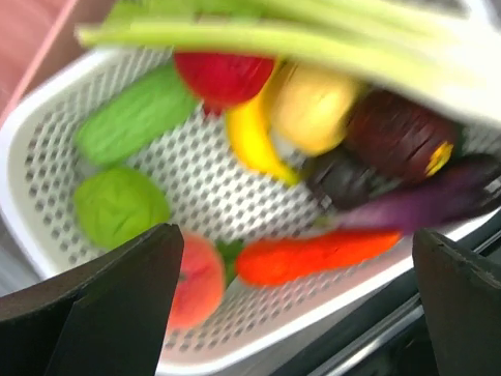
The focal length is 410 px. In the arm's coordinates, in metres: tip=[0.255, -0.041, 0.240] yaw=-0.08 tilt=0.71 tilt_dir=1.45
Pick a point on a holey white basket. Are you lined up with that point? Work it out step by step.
Holey white basket: pixel (25, 171)
Spot straight below the gripper: (290, 163)
Gap right in the picture: about -0.191 m
Gap up in the picture: about 0.004 m
Picture right, in the arm's axes = (cos(yaw), sin(yaw)) = (cos(-0.08), sin(-0.08)) = (0.997, -0.080)
Picture up, in the arm's axes = (-sin(yaw), cos(yaw)) = (0.080, 0.997)
Move = gap right * picture right + gap up * picture up = -0.191 * (0.997, -0.080) + 0.004 * (0.080, 0.997) = (-0.190, 0.019) m
Target = tip + move = (0.255, -0.041) + (-0.190, 0.019) = (0.065, -0.022) m
Length of the move = sqrt((-0.190)^2 + 0.019^2) = 0.191 m
Lined up (within 0.02 m)? 0.191 >= 0.02, so no
